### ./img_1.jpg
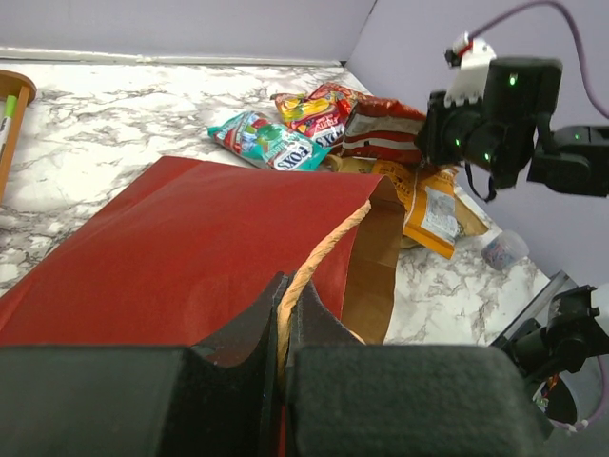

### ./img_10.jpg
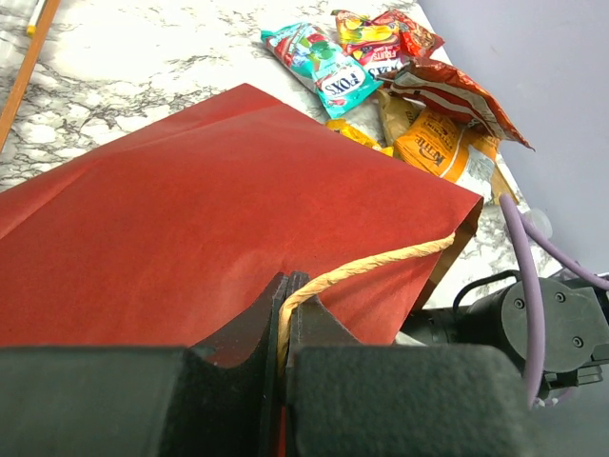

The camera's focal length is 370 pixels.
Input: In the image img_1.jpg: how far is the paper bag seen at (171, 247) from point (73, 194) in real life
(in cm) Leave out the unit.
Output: 32.4
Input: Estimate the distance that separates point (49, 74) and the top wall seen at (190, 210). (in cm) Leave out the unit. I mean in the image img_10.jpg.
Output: 32.0
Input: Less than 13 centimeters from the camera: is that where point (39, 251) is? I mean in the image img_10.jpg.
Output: no
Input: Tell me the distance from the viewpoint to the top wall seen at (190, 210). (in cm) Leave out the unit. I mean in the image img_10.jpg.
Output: 20.1
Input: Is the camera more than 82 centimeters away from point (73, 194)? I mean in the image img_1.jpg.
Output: no
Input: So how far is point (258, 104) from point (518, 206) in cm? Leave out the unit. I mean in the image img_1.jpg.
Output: 58.4
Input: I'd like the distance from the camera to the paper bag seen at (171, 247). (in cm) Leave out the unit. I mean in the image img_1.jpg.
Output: 20.4
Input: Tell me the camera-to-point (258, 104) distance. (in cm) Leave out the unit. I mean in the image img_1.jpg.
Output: 71.5
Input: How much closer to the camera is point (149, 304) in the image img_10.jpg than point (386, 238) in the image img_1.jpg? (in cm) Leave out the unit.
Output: 12.0
